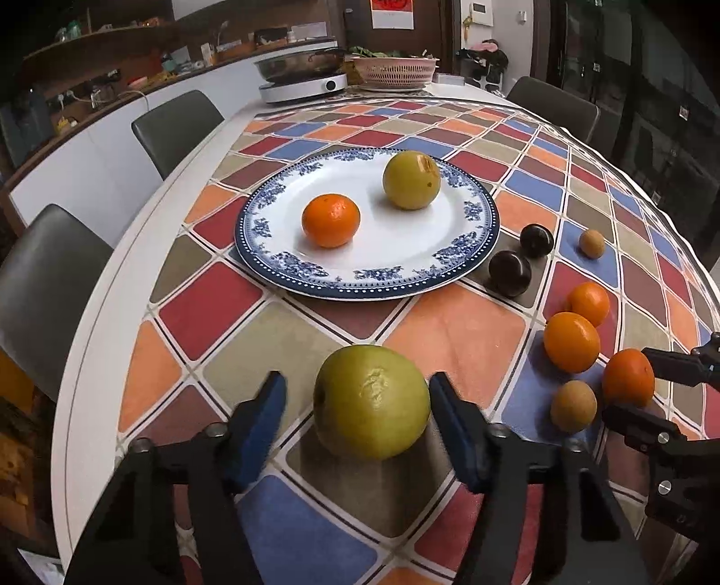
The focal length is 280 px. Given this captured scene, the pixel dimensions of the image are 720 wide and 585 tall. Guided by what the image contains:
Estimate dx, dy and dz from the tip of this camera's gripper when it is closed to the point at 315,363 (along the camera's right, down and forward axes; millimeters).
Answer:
(-22, -4, 16)

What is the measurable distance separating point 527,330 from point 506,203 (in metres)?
0.14

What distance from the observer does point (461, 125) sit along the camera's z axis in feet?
1.23

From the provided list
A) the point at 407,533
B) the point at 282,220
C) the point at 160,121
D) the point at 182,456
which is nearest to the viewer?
the point at 182,456

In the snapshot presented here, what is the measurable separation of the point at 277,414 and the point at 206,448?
0.04 metres

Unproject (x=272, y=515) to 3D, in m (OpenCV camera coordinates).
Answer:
(-0.040, 0.098, 0.099)

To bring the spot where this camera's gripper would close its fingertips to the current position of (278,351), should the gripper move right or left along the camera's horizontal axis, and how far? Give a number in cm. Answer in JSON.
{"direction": "left", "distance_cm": 4.5}

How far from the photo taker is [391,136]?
339mm

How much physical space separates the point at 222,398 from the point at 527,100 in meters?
1.02

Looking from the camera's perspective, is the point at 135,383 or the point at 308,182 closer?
the point at 135,383

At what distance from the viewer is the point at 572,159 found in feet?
1.05

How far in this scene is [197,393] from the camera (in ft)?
0.45

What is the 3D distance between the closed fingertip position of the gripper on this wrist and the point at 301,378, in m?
0.03

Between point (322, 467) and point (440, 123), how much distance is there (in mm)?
500

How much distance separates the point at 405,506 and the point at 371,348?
76mm

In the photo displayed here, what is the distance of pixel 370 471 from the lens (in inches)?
4.37

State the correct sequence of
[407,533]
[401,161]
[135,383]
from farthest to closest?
[401,161] > [135,383] > [407,533]

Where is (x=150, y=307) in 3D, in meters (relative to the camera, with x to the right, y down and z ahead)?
(-0.169, 0.001, 0.182)

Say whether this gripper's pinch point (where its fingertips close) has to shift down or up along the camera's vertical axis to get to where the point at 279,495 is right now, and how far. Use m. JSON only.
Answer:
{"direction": "down", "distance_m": 0.055}

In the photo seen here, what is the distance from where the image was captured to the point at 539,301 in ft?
0.52

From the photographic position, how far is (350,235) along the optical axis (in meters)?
0.18

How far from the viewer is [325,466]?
4.48 inches

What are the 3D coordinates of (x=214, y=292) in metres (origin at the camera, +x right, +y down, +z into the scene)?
(-0.104, -0.010, 0.184)

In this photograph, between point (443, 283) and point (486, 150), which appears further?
point (486, 150)

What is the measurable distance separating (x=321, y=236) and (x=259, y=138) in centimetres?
35.9

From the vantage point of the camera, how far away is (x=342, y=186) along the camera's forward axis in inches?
9.77

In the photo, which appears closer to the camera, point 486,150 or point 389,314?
point 389,314
